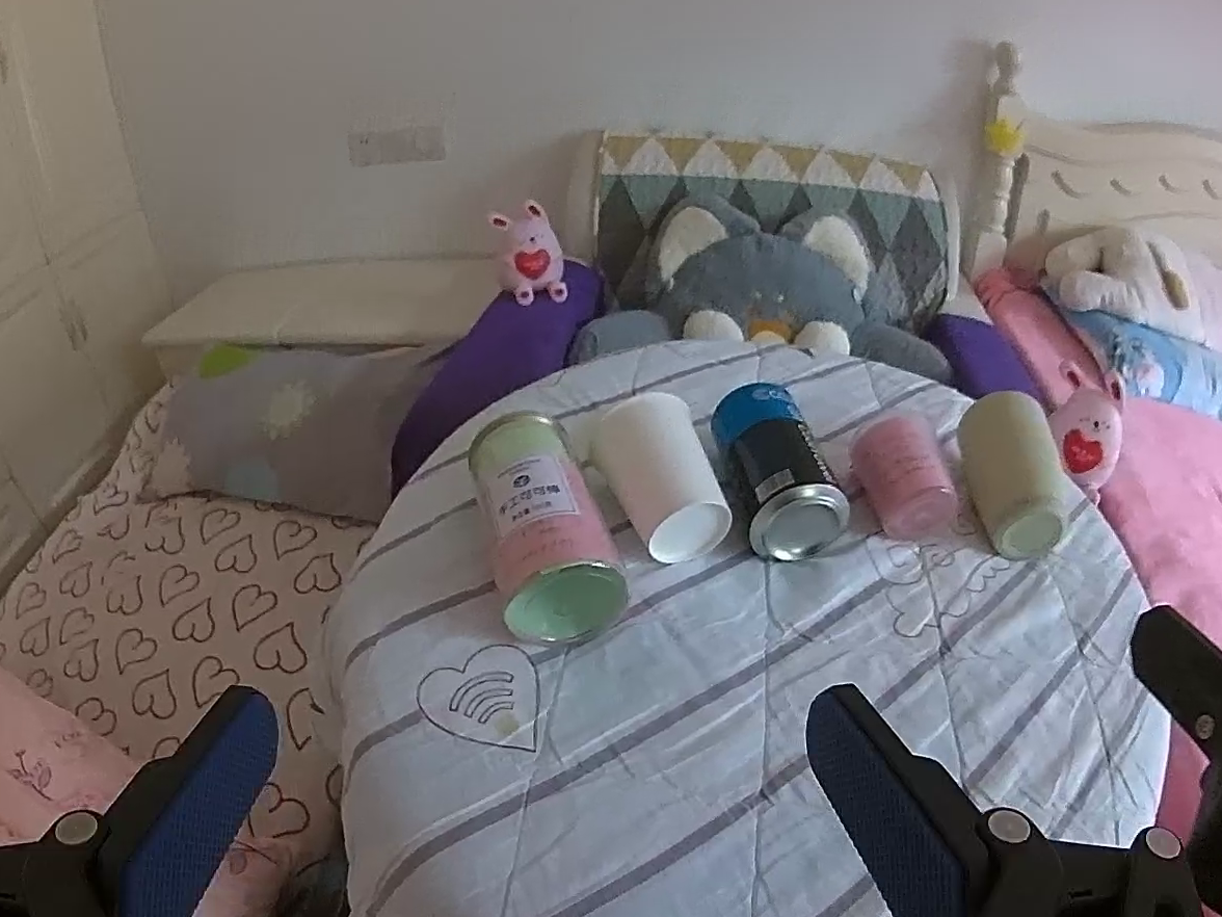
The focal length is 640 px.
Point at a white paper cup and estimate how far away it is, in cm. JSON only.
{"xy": [661, 477], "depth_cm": 35.0}
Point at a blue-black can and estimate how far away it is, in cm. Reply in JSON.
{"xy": [780, 472], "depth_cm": 34.2}
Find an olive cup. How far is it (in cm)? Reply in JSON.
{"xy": [1009, 472], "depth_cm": 33.2}
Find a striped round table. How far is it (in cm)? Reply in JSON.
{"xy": [760, 758], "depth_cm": 27.3}
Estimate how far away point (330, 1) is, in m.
1.047
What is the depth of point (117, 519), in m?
1.101
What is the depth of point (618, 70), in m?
1.039
